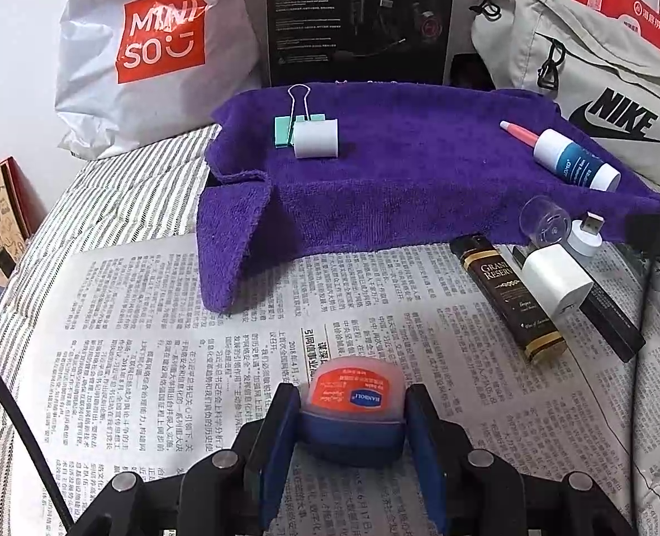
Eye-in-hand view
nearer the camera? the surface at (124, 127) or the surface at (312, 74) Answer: the surface at (124, 127)
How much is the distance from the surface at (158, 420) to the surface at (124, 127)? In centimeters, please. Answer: 30.5 cm
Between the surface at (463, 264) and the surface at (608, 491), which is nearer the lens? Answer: the surface at (608, 491)
